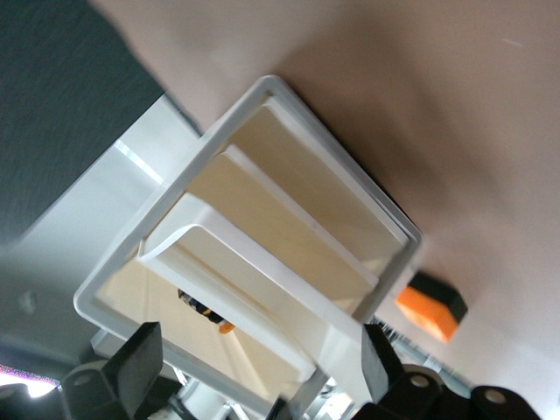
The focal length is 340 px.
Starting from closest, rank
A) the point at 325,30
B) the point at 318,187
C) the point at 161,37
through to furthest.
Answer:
the point at 325,30, the point at 318,187, the point at 161,37

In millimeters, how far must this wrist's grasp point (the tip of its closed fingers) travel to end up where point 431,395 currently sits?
86

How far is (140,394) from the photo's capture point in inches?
5.08

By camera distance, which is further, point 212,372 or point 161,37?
point 161,37

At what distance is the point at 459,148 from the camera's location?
255 millimetres

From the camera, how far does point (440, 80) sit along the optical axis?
0.709ft

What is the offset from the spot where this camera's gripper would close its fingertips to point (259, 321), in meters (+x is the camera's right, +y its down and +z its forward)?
(-0.015, 0.054, 0.202)

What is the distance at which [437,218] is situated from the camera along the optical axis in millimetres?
369

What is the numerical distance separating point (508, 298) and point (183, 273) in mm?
383

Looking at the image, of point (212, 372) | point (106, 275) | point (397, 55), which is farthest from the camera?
point (212, 372)

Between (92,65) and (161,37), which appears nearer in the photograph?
(161,37)

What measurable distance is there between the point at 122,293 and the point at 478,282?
42.6cm

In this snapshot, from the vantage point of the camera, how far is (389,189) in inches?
15.53

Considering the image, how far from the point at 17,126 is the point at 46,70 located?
0.404 metres

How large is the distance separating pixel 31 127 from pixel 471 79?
2.708m

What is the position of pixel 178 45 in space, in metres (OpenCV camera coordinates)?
(-0.148, -0.237, 0.475)

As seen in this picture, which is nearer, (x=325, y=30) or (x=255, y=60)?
(x=325, y=30)

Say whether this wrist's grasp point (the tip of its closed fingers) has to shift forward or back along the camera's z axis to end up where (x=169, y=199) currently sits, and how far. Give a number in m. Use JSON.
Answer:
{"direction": "forward", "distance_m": 0.154}

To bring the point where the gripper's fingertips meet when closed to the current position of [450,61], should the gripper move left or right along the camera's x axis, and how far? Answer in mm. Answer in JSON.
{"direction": "right", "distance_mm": 110}

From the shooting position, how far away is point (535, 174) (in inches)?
8.88

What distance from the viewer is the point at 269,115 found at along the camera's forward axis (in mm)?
367

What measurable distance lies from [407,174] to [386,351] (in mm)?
249

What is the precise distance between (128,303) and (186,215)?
144 mm

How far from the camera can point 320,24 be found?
9.87 inches

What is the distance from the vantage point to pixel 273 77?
13.46 inches

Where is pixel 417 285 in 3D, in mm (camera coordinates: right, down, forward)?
(223, 119, 557)

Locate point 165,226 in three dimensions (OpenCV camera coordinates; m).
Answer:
(-0.105, 0.011, 0.305)
